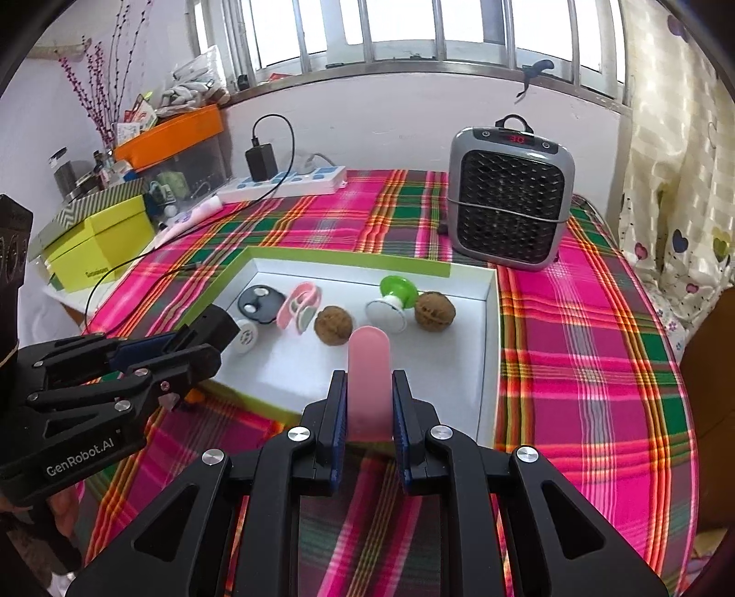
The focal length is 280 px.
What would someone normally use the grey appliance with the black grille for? It looks like a small heater, which is used to warm up a room.
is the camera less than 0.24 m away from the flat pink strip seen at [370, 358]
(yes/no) Yes
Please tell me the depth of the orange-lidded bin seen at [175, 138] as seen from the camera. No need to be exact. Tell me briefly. 0.40 m from the camera.
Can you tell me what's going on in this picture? Black robot grippers reach over a table with a bright plaid cloth, one of them holding a pink object above a shallow white box of small items, with a grey heater and storage boxes behind.
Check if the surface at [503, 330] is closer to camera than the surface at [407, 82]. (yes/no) Yes
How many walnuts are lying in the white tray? Two walnuts
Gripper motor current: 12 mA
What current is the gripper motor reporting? The gripper motor is reporting 12 mA.
